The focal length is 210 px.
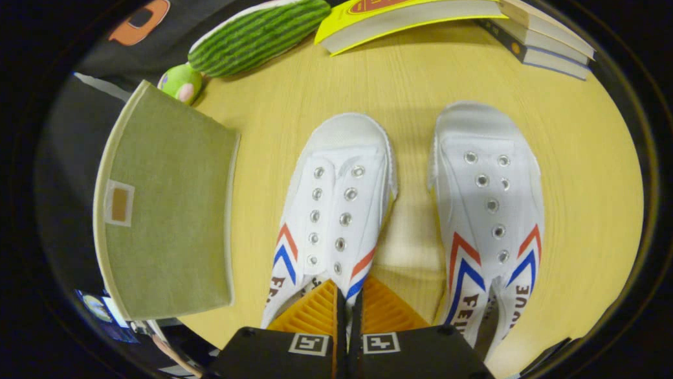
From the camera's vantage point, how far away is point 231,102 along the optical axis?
1.027 ft

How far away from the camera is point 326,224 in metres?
0.138

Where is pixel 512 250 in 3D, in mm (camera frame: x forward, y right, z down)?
(83, 102, 41)

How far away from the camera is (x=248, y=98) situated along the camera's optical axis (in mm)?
295

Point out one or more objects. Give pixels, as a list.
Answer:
- yellow book (401, 12)
- olive fabric storage box (167, 210)
- small green toy (182, 83)
- table (589, 171)
- green striped plush toy (259, 35)

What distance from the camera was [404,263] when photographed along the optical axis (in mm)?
154

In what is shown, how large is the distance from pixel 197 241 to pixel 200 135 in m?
0.139

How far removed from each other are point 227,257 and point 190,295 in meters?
0.082

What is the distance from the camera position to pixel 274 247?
0.204 m

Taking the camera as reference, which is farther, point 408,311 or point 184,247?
point 184,247

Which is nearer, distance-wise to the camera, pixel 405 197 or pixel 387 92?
pixel 405 197

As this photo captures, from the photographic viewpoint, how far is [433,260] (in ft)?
0.480

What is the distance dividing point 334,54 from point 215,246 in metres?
0.346

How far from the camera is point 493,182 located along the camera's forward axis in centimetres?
10.2

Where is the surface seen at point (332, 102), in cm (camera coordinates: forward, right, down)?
(22.6, -0.5, -11.7)

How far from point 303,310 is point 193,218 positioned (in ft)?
0.572

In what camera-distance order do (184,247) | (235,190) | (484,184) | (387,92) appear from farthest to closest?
1. (235,190)
2. (387,92)
3. (184,247)
4. (484,184)

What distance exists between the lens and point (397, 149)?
0.601 feet
